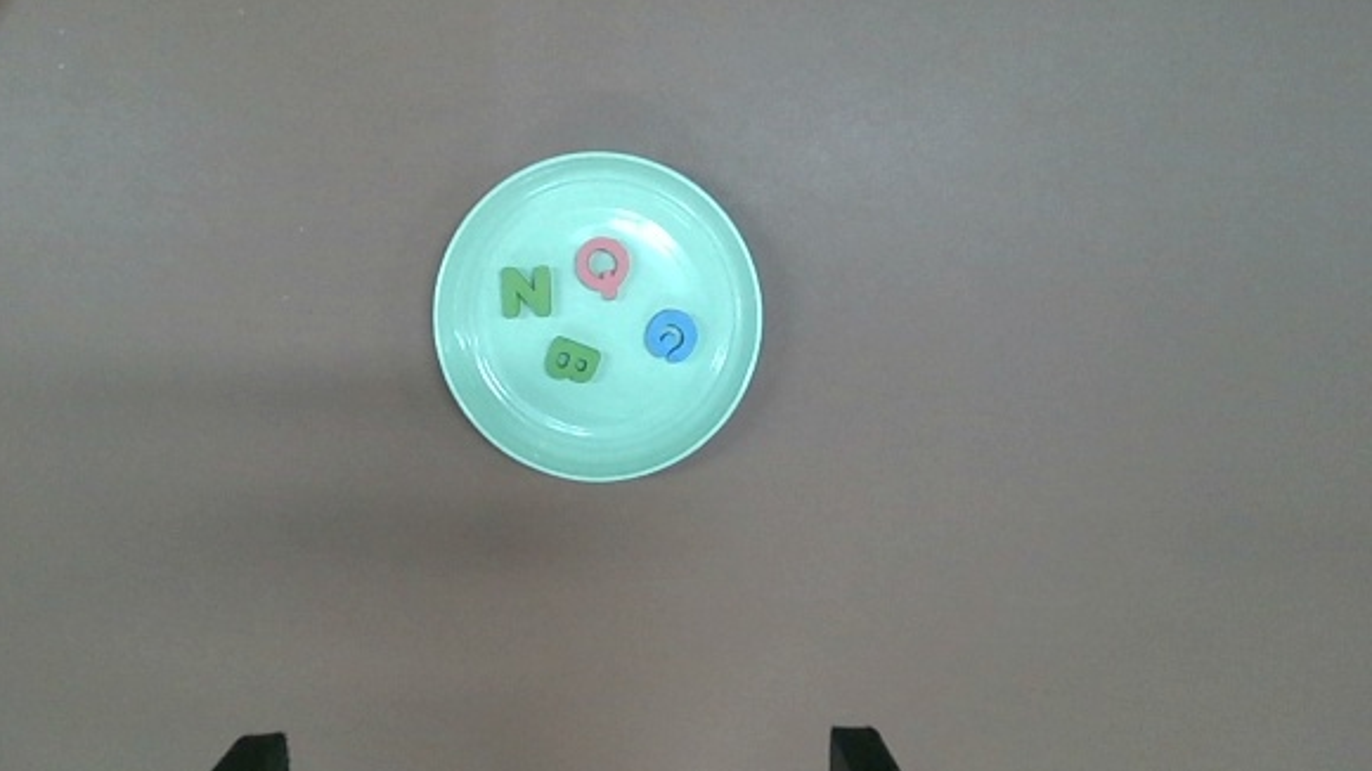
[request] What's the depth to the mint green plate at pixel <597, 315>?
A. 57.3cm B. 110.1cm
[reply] A.
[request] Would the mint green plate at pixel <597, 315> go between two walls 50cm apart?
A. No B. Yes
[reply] B.
